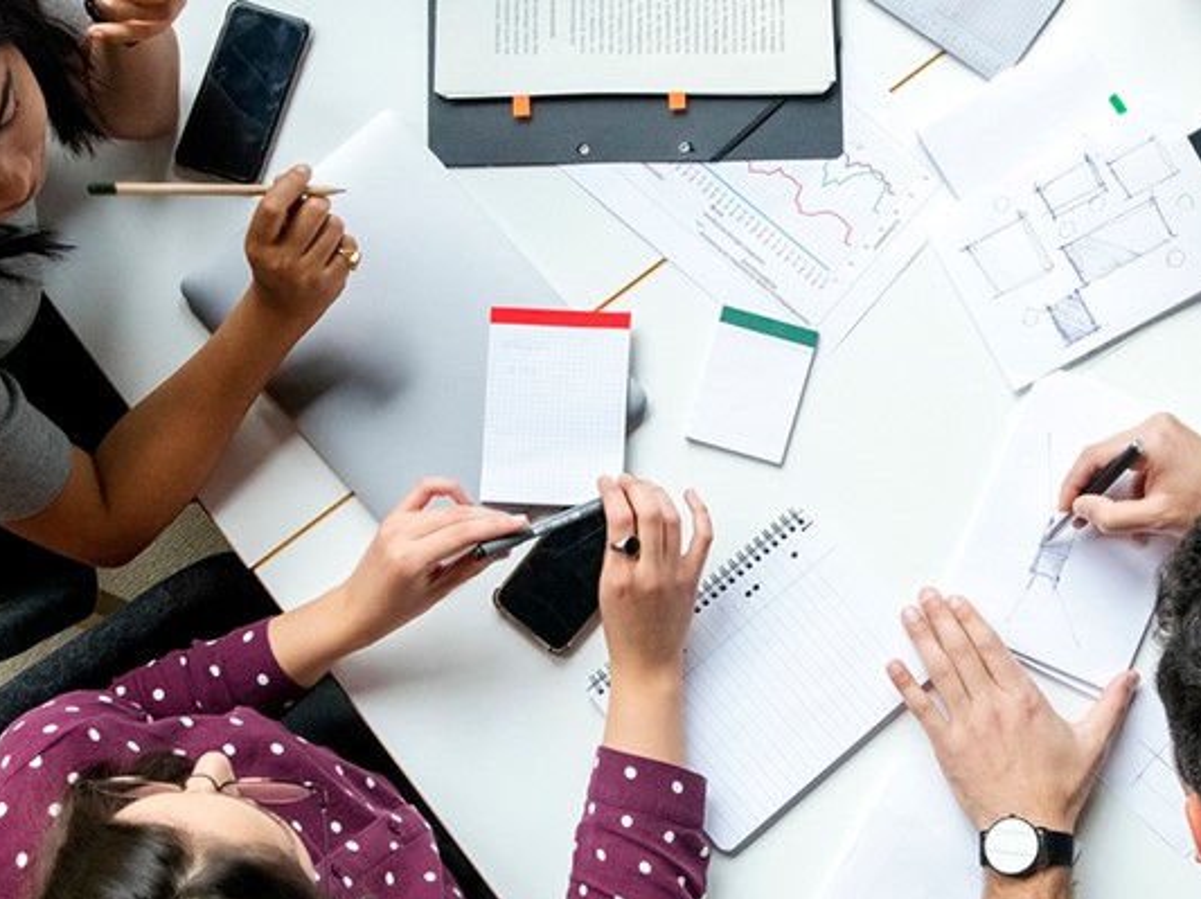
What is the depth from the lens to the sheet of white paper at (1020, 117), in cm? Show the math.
Opposite edges: (934, 171), (1108, 71)
Physical size across the line of sight ≈ 15.8 cm
Apparent size = √((1108 - 934)² + (171 - 71)²) = 201 px
Focal length ≈ 2040 px
Distance from the camera = focal length · physical size / apparent size = 2040 · 15.8 / 201 = 160.4 cm
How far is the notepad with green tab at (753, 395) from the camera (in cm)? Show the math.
Opposite edges: (770, 317), (733, 455)
Physical size across the line of sight ≈ 10.9 cm
Apparent size = √((770 - 733)² + (455 - 317)²) = 143 px
Distance from the camera = focal length · physical size / apparent size = 2040 · 10.9 / 143 = 155.5 cm
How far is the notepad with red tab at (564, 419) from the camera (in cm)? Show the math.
Opposite edges: (552, 307), (552, 506)
Physical size across the line of sight ≈ 15.2 cm
Apparent size = 506 - 307 = 199 px
Distance from the camera = focal length · physical size / apparent size = 2040 · 15.2 / 199 = 155.8 cm
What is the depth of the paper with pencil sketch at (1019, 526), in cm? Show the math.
Opposite edges: (1131, 396), (1023, 662)
Physical size across the line of sight ≈ 21.7 cm
Apparent size = √((1131 - 1023)² + (662 - 396)²) = 287 px
Distance from the camera = focal length · physical size / apparent size = 2040 · 21.7 / 287 = 154.2 cm
